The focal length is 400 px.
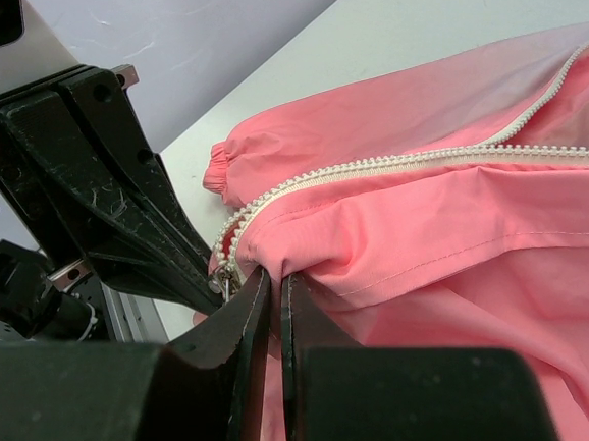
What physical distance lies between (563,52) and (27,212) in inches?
15.31

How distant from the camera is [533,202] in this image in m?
0.170

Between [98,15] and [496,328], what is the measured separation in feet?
2.321

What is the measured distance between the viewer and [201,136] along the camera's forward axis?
2.287 ft

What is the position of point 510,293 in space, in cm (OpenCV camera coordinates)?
(10.5, 3.6, 19.2)

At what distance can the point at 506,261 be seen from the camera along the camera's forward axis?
187mm

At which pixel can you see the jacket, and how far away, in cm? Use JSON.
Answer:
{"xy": [448, 245], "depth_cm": 15.1}

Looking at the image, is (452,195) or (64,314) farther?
(64,314)

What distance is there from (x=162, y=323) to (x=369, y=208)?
36.4 cm

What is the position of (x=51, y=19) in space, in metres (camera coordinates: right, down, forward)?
(-0.366, -0.302, 0.604)

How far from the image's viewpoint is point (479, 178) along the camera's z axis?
0.544 ft

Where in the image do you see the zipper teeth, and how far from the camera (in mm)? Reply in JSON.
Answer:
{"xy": [377, 165], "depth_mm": 161}

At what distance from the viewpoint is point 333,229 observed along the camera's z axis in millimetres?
140

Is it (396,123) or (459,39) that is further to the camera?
(459,39)

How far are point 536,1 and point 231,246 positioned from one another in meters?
0.531

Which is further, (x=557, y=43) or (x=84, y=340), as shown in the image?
(x=84, y=340)

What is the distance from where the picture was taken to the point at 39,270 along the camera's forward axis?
1.369 feet

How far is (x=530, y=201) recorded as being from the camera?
170mm

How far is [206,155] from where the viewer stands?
2.114ft
